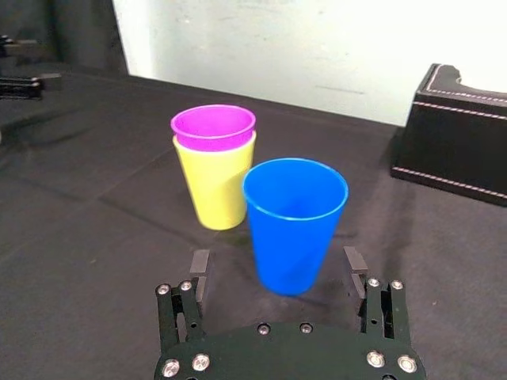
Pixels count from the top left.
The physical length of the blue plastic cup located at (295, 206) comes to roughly 9.3 cm.
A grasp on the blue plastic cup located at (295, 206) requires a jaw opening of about 5.3 cm.
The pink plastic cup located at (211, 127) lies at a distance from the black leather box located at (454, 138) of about 22.5 cm.
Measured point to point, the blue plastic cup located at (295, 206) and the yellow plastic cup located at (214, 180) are 6.4 cm apart.
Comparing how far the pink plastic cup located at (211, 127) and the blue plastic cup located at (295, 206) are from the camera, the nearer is the blue plastic cup.
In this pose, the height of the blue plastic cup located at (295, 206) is 8.2 cm.
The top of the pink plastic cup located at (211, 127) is 9.5 cm above the table.
